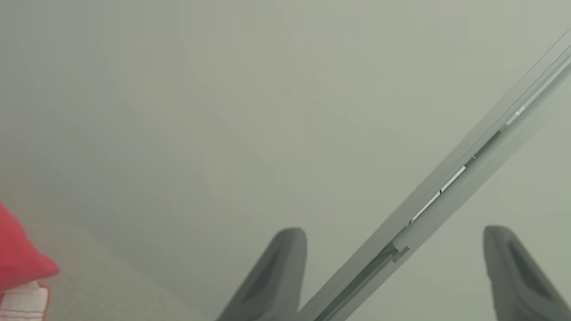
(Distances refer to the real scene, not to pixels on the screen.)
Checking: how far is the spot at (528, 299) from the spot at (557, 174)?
26.6 in
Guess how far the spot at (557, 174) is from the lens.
24.7 in
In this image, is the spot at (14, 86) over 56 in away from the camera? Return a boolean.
false
